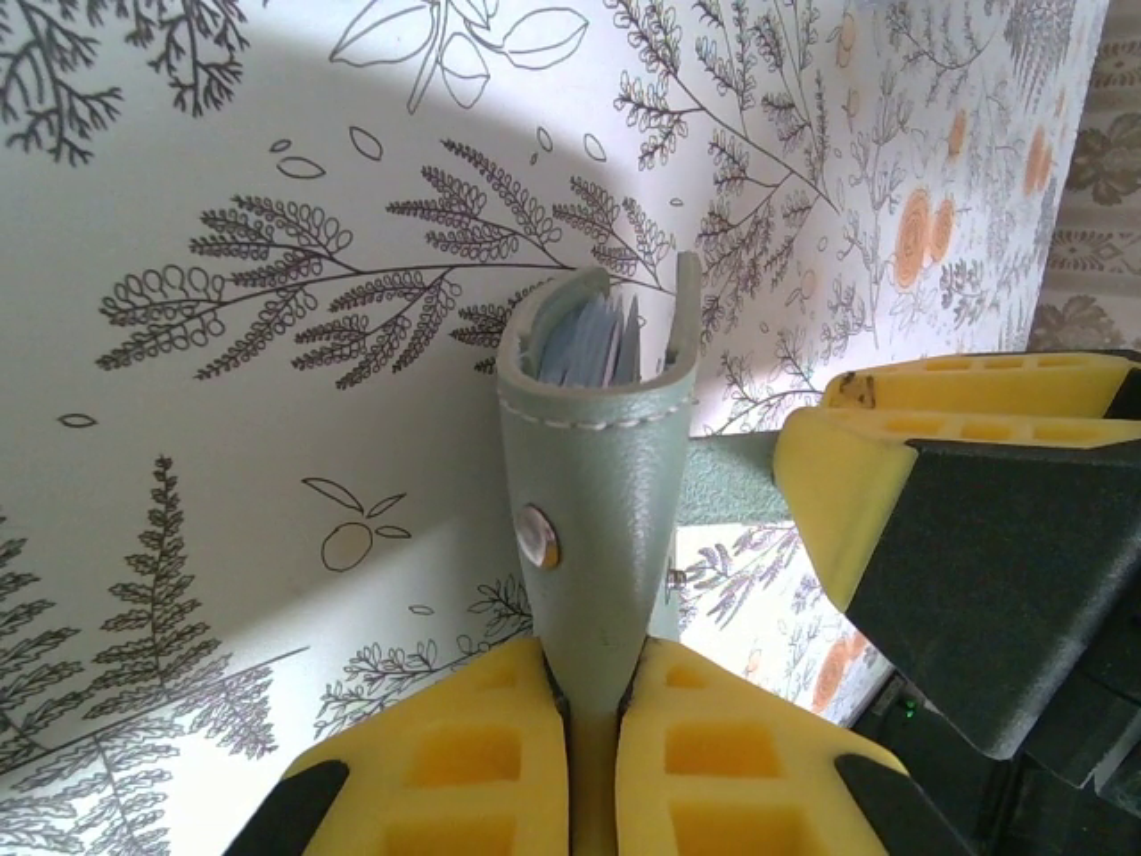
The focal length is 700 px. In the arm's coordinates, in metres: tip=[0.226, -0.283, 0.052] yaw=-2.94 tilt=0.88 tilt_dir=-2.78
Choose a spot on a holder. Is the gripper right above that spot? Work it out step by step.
Holder: at (598, 518)
Going straight down, the gripper lands at: (413, 588)
Offset right in the image ~ -0.007 m (measured in the arm's xy plane; from this camera angle, the point appears right of the landing spot)
Offset up in the image ~ 0.029 m
Image right, in the arm's axes = (cos(yaw), sin(yaw)) = (cos(-2.94), sin(-2.94)) = (-0.980, -0.200)
Image up, in the arm's axes = (-sin(yaw), cos(yaw)) = (0.200, -0.980)
Move = offset right * image right + offset up * image up = -0.007 * (-0.980, -0.200) + 0.029 * (0.200, -0.980) = (0.013, -0.027) m
New position = tip + move = (0.226, -0.283) + (0.013, -0.027) = (0.239, -0.310) m
Distance to move = sqrt(0.013**2 + (-0.027)**2) = 0.030 m
Lined up (within 0.02 m)? 0.030 >= 0.02, so no
